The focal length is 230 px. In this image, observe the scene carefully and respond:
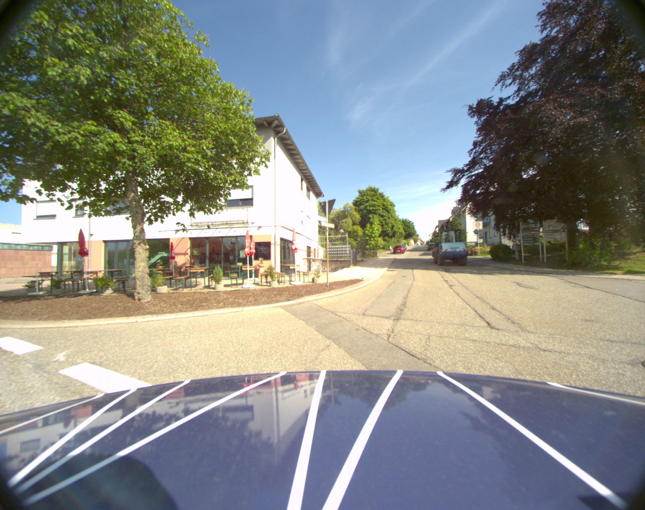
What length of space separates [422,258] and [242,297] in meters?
19.6

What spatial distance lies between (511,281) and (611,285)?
2.76 meters

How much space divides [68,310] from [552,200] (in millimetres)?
22213

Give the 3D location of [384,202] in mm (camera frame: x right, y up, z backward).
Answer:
(9470, 8495, -35240)

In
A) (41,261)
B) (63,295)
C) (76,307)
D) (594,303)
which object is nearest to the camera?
(594,303)

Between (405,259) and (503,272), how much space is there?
10.6 meters

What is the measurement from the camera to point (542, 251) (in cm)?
1732

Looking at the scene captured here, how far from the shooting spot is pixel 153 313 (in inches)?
243

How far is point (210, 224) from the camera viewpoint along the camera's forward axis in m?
13.3

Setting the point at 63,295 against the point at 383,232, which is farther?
the point at 383,232

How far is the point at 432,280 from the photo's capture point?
33.3 feet

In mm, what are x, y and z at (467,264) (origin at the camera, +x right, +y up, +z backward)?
(10100, -507, -15922)

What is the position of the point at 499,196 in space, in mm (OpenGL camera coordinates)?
(11747, 4073, -15141)

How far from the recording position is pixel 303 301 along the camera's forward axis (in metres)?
7.55

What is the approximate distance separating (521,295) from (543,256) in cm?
1234

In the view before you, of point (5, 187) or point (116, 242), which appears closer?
point (5, 187)

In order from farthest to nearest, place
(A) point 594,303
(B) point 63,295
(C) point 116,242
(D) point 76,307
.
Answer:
(C) point 116,242
(B) point 63,295
(D) point 76,307
(A) point 594,303

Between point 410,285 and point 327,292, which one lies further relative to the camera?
point 410,285

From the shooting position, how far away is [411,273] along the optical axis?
12.7 meters

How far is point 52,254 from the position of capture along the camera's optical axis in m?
25.2

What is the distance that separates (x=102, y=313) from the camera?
19.8 feet

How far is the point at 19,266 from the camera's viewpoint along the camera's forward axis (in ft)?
74.8

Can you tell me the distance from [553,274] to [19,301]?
21.9 m
